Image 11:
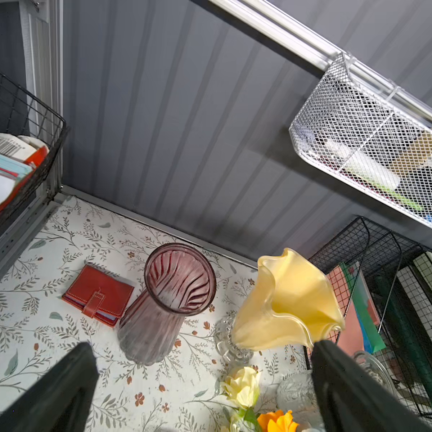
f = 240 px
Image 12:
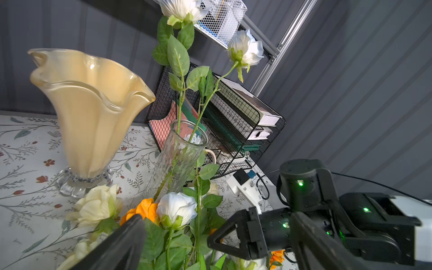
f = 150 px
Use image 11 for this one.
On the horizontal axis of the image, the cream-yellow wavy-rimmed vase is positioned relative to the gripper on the right.
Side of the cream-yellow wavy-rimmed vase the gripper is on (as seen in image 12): right
